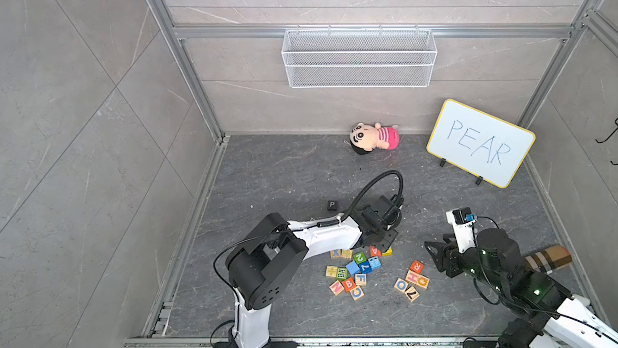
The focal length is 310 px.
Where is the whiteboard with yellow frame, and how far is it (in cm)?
(493, 148), 102.5 cm
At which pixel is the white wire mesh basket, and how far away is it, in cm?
(400, 62), 95.5 cm
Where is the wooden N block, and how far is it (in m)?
(337, 287), 0.849 m
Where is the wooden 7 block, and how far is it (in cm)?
(411, 293), 83.7 cm
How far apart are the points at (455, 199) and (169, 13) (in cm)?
103.8
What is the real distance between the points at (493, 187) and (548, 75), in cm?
41.4
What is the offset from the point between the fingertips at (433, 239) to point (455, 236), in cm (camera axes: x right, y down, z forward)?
2.5, -3.0, -9.5
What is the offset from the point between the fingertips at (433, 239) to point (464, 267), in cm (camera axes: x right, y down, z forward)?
3.9, 3.2, -10.9
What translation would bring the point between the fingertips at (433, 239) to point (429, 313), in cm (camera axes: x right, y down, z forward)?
0.0, 20.3, 4.3
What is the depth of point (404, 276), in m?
0.874
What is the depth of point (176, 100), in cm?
101.2
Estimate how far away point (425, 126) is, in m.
1.232
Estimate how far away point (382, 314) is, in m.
0.822
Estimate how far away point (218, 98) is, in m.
1.137
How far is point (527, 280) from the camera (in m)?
0.573
